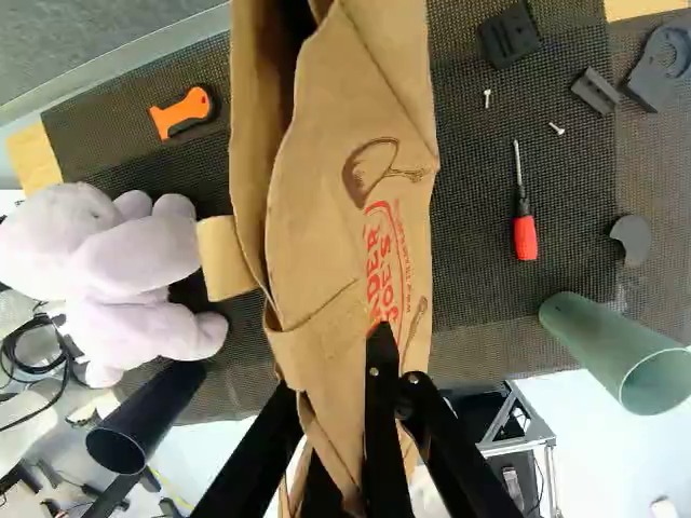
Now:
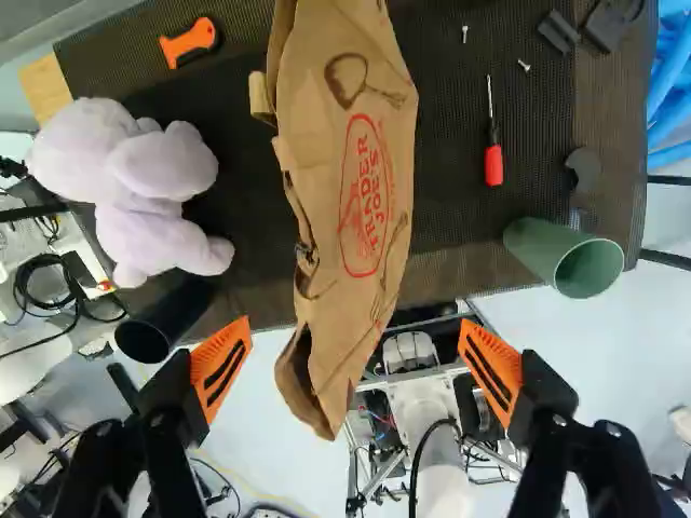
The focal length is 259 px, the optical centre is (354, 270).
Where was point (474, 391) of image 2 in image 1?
[505, 472]
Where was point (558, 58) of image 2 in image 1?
[596, 120]
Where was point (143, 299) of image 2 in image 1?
[128, 375]
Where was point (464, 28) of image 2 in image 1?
[487, 92]
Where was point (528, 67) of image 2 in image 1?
[562, 130]
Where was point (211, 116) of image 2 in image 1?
[205, 186]
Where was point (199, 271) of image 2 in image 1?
[185, 357]
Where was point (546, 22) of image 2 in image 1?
[581, 81]
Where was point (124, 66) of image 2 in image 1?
[115, 136]
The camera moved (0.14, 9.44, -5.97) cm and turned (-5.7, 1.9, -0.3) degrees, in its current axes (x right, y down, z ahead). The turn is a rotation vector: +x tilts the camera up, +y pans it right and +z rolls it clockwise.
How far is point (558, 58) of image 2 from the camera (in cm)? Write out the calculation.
In image 1: (596, 120)
Lens distortion: too large to triangulate
Estimated depth ≈ 38.7 cm
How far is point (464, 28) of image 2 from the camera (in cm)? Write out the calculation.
In image 1: (487, 92)
Lens distortion: too large to triangulate
Estimated depth ≈ 37.8 cm
